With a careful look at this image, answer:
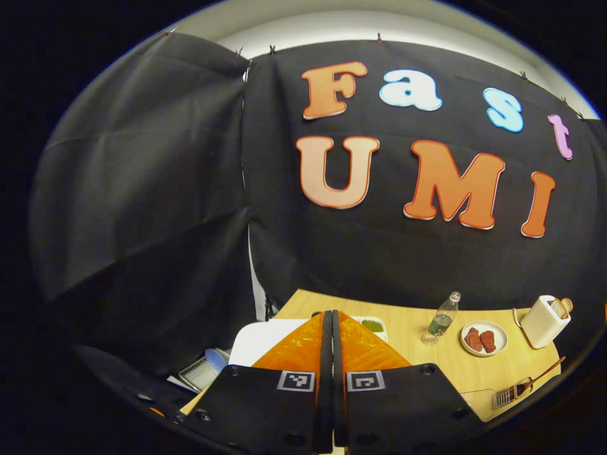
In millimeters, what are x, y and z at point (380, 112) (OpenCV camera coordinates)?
(263, -480, 581)

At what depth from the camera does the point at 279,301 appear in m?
1.153

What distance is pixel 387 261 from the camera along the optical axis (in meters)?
0.721

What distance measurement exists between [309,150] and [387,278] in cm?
66.8

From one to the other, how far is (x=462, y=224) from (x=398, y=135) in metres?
0.427

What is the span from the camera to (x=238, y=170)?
886mm

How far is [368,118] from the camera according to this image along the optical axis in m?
0.611

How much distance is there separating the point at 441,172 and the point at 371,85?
46.6 centimetres

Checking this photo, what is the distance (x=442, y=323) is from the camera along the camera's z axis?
0.408m

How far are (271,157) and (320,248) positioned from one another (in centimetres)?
50.9

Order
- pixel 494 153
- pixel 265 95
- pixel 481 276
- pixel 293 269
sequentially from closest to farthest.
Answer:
pixel 494 153, pixel 481 276, pixel 265 95, pixel 293 269

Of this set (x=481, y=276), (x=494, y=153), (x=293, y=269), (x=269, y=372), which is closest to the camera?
(x=269, y=372)

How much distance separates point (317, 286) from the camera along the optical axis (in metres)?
0.937

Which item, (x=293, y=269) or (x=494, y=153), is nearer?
(x=494, y=153)

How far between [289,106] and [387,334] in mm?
1076

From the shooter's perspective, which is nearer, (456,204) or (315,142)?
(456,204)

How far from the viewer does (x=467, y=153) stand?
18.58 inches

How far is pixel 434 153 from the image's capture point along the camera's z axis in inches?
20.90

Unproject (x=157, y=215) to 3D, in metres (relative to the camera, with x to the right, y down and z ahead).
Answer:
(-0.492, -0.047, 0.546)

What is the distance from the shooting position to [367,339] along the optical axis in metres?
0.097

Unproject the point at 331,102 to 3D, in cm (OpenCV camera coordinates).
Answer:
(9.1, -56.3, 65.4)

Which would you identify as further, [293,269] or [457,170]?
[293,269]

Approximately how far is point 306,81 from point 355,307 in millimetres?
1102
